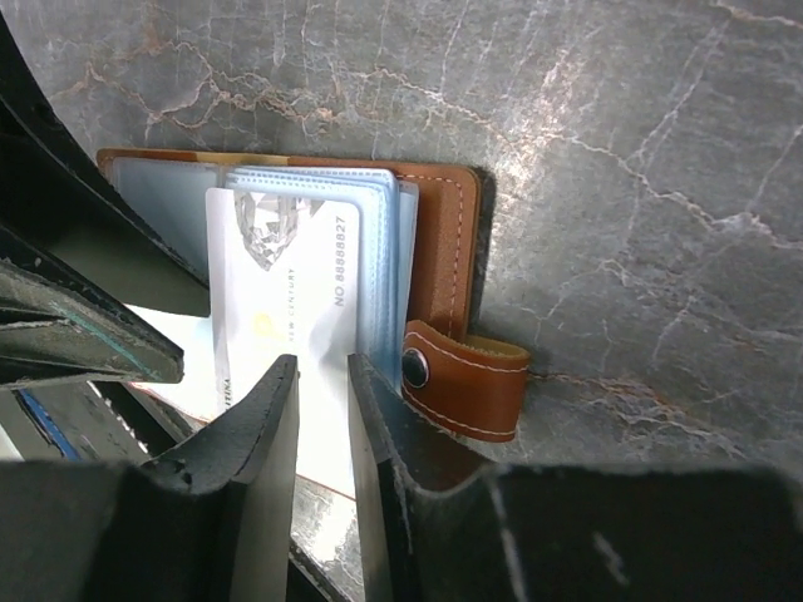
Should the end effector go left or right so it's aligned with the white credit card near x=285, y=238? Reply in plain English. Looks like left.
Is the card holder near x=462, y=369 leftward or rightward of the gripper? Reply in plain English. Pretty sure it's right.
What is the forward (approach-axis) distance from the jaw tips to the white credit card, in m? Reply in plain English. The white credit card: 0.03 meters.
